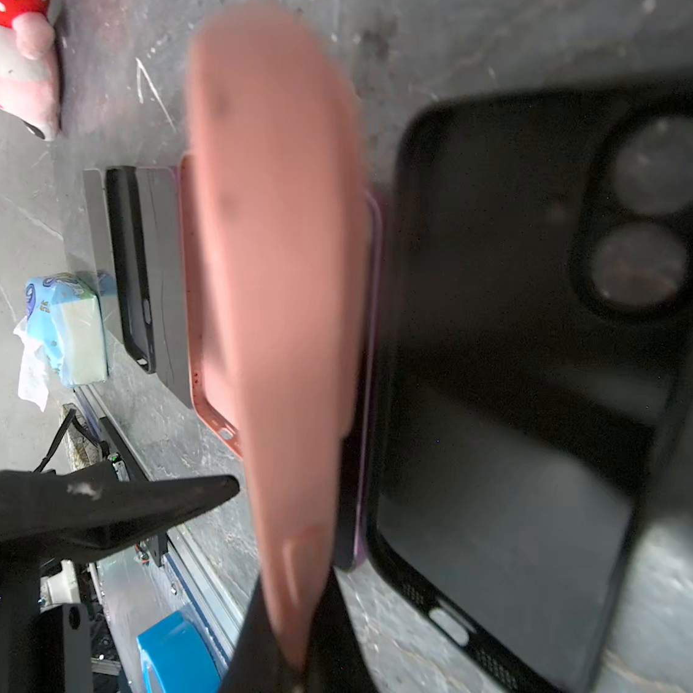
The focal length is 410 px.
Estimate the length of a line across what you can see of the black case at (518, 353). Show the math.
Physical span ~ 15.4 cm
Opposite edges: (433, 610), (608, 83)
Span in pixels = sqrt((608 - 433)**2 + (610 - 83)**2) = 555 px
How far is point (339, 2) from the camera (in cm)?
13.6
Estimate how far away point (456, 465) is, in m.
0.131
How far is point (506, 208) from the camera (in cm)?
10.5
